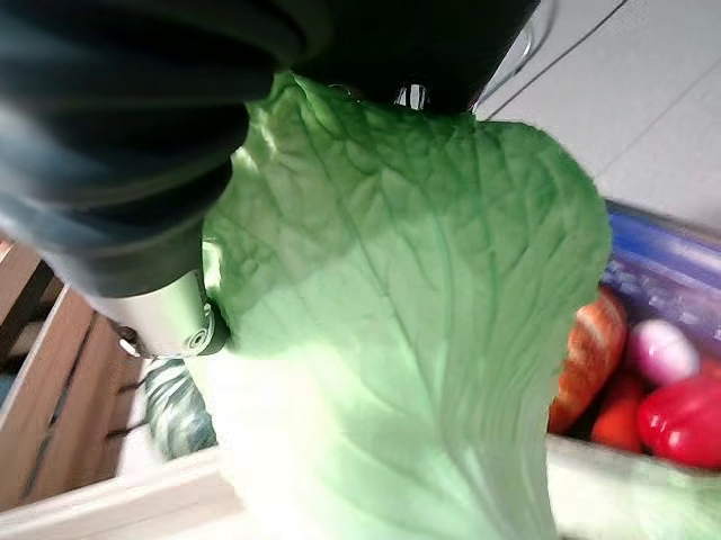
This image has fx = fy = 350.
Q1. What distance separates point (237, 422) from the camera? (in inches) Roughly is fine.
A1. Point (237, 422) sits about 5 inches away.

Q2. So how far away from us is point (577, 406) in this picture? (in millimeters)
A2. Looks like 415 millimeters.

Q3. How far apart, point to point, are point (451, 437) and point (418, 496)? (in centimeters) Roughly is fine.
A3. About 2 centimeters apart.

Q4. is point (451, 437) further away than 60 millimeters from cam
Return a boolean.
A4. true

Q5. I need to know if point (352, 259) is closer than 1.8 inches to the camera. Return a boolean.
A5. false

